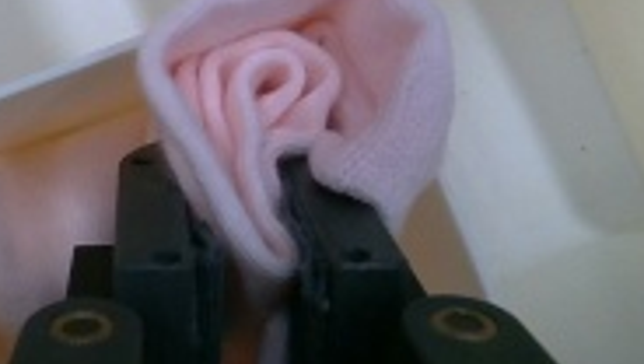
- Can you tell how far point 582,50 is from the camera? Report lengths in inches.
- Somewhere near 6.4 inches.
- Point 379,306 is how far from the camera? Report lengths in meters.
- Point 379,306 sits about 0.076 meters away.
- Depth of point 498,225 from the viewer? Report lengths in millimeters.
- Close to 155 millimeters.
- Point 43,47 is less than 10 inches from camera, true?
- yes
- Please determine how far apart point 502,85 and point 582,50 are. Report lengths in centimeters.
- Straight line: 1.9 centimeters.
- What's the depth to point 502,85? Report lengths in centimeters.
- 15.8 centimeters, roughly.
